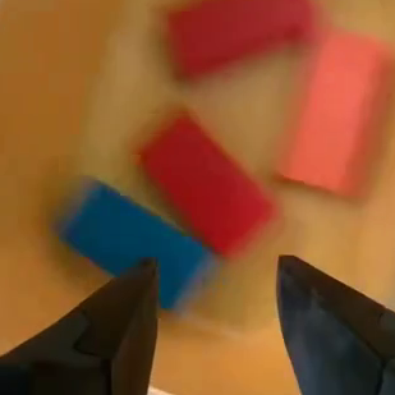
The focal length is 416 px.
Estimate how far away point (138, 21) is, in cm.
17.5
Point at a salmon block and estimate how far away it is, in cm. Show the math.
Position in the image: (339, 111)
Edge pixels: (319, 190), (360, 36)
Span in the image = √((360 - 319)² + (190 - 36)²) = 159 px
True span ≈ 6.0 cm
Depth = focal length · true span / span in the image = 416 · 6.0 / 159 = 15.7 cm
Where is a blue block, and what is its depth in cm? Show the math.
Position in the image: (137, 242)
Edge pixels: (71, 205), (195, 282)
Span in the image = √((195 - 71)² + (282 - 205)²) = 146 px
True span ≈ 5.9 cm
Depth = focal length · true span / span in the image = 416 · 5.9 / 146 = 16.8 cm
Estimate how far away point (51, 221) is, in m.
0.173
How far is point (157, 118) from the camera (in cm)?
17.5
